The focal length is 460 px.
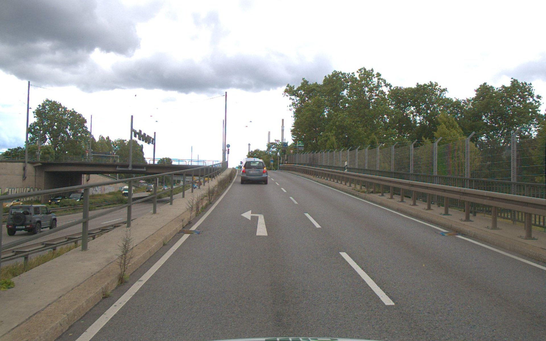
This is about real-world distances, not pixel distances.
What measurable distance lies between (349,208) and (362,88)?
2207 inches

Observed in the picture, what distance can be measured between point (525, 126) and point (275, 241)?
699 cm

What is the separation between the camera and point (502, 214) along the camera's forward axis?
37.5 ft

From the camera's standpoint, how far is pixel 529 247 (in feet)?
27.0

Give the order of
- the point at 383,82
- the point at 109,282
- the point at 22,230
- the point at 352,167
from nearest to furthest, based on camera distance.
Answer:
the point at 109,282 < the point at 22,230 < the point at 352,167 < the point at 383,82

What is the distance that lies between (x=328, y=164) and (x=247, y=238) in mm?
29796

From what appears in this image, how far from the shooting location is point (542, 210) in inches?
340

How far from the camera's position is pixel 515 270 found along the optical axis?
6.95m

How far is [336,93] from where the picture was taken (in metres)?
62.3

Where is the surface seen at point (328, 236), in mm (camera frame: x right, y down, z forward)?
(1122, 1434, 10093)

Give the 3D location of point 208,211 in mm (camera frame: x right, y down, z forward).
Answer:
(-2159, 1319, 14350)

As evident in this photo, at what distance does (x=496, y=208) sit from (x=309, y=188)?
16649 mm

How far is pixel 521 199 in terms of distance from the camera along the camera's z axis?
931 centimetres

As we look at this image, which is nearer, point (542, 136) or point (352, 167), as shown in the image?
point (542, 136)

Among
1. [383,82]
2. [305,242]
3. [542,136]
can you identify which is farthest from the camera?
[383,82]

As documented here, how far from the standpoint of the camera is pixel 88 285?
17.8 ft

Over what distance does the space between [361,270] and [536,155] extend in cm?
622

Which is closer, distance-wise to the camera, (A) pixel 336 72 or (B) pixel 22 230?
(B) pixel 22 230

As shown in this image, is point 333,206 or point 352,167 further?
point 352,167

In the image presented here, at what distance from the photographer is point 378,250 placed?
8.47 m

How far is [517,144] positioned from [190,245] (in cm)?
830

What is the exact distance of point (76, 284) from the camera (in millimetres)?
5421

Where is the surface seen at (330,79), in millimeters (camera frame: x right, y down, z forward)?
(7410, -11686, 64029)
